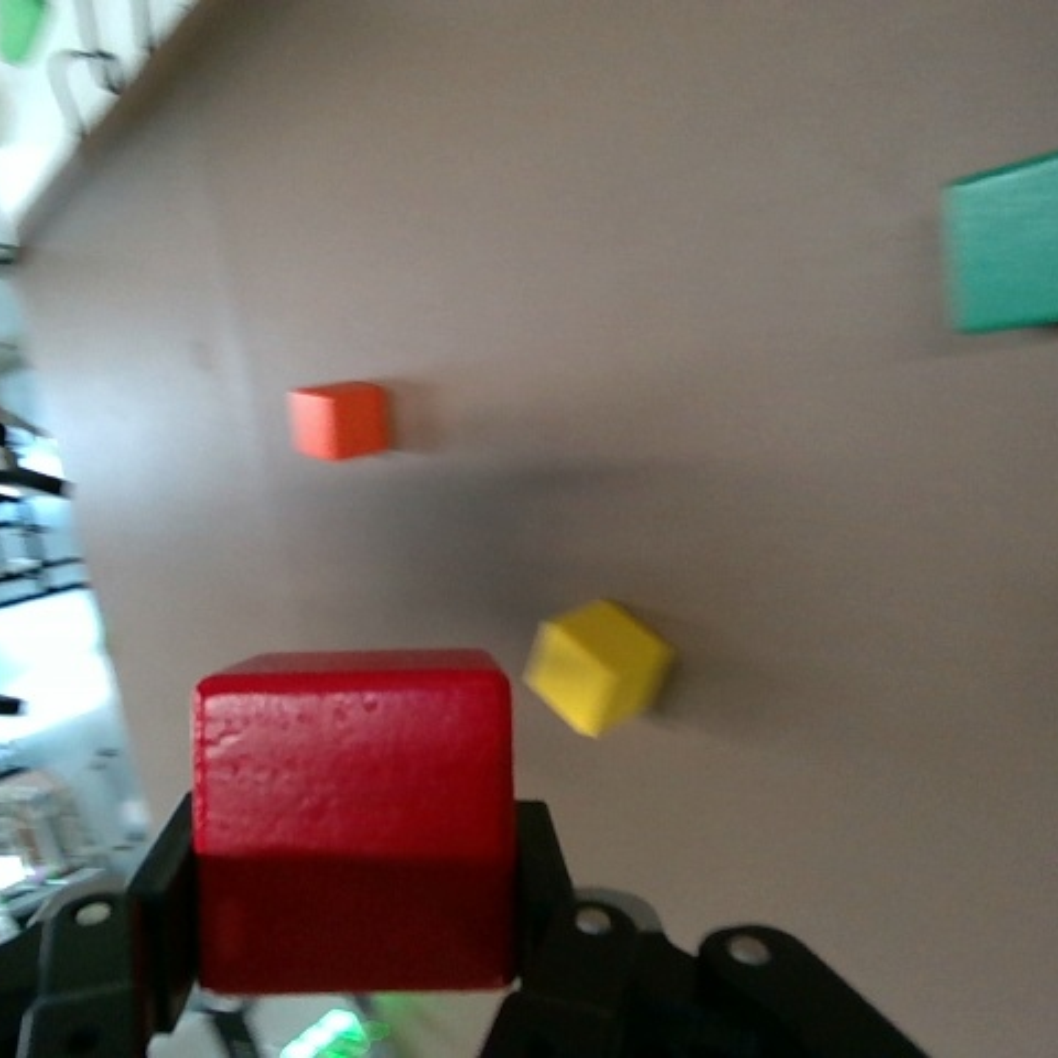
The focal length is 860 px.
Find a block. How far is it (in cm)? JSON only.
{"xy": [351, 772], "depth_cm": 13.6}
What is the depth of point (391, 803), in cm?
13.6
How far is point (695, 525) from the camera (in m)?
0.441
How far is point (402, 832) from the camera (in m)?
0.135
